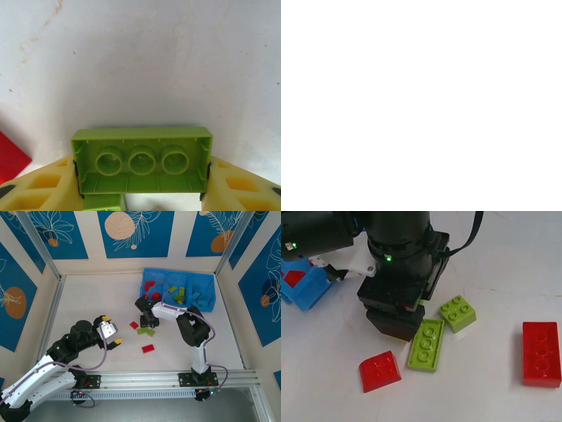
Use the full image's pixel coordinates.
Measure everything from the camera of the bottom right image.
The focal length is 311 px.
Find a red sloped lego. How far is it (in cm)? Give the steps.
Position in the image: (380, 370)
Endpoints: (360, 377), (397, 364)
Apparent size = sqrt((397 - 360)^2 + (377 - 364)^2) = 39 px
Real size ≈ 4.6 cm
Depth = focal length * real size / apparent size = 311 * 4.6 / 39 = 36.7 cm
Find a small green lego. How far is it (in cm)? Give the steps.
Position in the image: (458, 313)
Endpoints: (449, 300), (466, 325)
Apparent size = sqrt((466 - 449)^2 + (325 - 300)^2) = 30 px
Real size ≈ 3.7 cm
Depth = focal length * real size / apparent size = 311 * 3.7 / 30 = 38.4 cm
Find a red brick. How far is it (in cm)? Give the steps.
Position in the image: (541, 353)
Endpoints: (542, 322), (542, 386)
Apparent size = 386 - 322 = 64 px
Real size ≈ 6.6 cm
Depth = focal length * real size / apparent size = 311 * 6.6 / 64 = 32.1 cm
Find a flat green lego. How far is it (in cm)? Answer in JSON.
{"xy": [426, 344], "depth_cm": 36.0}
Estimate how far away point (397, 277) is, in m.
0.292
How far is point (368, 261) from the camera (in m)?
0.295
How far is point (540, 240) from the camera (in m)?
0.395
